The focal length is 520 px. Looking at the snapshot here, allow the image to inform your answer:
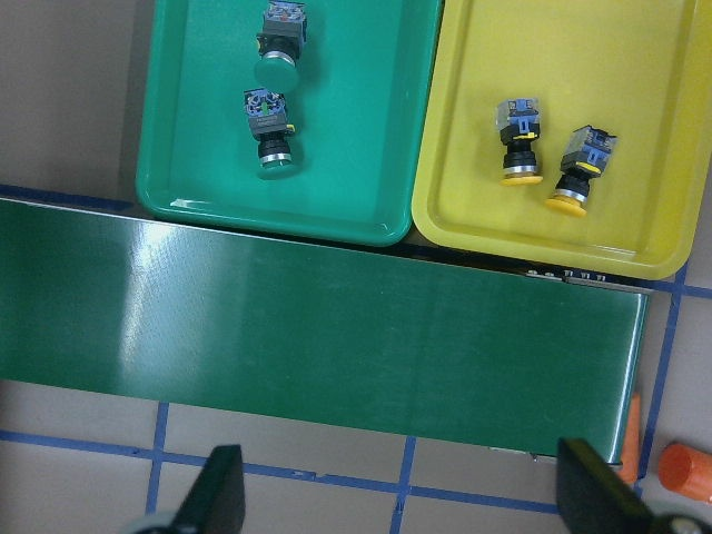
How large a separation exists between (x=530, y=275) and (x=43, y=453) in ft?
1.635

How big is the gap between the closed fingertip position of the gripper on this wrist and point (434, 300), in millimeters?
285

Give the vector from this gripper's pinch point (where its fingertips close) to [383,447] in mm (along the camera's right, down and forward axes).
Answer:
(13, 123, 357)

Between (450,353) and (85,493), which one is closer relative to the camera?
(450,353)

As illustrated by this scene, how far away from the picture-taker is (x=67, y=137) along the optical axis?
0.492 metres

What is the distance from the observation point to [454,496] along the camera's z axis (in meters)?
0.522

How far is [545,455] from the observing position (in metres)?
0.447

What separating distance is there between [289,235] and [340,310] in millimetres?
99

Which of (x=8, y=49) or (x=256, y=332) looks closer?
(x=256, y=332)

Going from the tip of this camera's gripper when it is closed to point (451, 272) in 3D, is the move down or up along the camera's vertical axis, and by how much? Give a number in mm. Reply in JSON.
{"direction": "up", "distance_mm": 53}

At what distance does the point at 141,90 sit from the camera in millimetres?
489

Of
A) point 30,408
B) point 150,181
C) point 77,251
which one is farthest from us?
point 30,408

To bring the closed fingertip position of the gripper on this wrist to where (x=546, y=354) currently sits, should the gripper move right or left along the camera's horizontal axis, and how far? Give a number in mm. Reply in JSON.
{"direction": "right", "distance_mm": 149}

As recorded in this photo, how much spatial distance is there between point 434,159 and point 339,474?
32.2 centimetres

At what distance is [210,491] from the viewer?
119mm

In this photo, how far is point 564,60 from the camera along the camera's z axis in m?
0.492

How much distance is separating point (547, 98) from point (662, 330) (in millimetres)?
257

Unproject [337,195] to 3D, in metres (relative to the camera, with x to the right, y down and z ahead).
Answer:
(-0.020, -0.069, 0.497)

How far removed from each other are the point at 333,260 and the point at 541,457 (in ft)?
0.806

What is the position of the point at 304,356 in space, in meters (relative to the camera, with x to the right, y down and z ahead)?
(-0.046, 0.076, 0.439)

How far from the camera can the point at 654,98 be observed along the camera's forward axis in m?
0.496

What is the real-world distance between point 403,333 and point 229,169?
0.226m

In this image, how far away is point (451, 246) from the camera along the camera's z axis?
0.476 meters

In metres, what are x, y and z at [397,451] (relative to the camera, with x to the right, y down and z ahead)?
(0.039, 0.184, 0.518)

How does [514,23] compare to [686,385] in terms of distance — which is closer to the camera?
[514,23]

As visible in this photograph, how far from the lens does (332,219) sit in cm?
49.5

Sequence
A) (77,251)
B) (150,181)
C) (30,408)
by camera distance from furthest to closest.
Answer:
1. (30,408)
2. (150,181)
3. (77,251)
